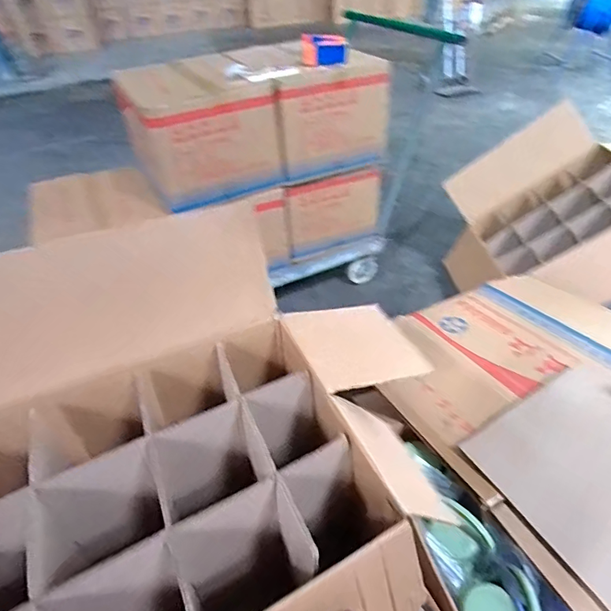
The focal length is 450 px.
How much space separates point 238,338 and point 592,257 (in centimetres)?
135.0

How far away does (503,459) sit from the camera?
37.40 inches

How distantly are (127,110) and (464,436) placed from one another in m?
1.44

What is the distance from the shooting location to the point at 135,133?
154.9cm

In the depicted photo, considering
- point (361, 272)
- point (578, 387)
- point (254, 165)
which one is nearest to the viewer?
point (578, 387)

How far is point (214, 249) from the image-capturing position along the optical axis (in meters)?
0.78

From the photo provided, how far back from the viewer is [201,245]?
75.8cm

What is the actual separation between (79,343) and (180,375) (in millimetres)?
184

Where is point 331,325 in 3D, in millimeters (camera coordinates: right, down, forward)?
(49, 38, 862)

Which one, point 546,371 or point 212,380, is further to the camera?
point 546,371

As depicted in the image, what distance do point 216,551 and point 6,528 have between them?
0.910 feet

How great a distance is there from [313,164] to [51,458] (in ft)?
4.14

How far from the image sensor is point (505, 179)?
187.7 centimetres

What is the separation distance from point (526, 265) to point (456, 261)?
30.9cm

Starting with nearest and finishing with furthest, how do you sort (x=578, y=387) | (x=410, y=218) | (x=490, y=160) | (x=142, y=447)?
(x=142, y=447), (x=578, y=387), (x=490, y=160), (x=410, y=218)

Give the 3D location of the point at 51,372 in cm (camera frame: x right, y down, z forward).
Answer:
(-39.4, 10.3, 71.7)

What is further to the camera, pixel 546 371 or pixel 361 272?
pixel 361 272

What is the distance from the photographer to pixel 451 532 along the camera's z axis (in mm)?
905

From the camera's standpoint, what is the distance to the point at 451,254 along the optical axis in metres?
2.02

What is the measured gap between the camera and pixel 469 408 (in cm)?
111.4

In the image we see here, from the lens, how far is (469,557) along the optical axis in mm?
892

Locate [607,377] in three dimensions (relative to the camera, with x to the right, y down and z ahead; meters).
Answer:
(0.707, 0.168, 1.033)

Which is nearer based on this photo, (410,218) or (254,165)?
(254,165)
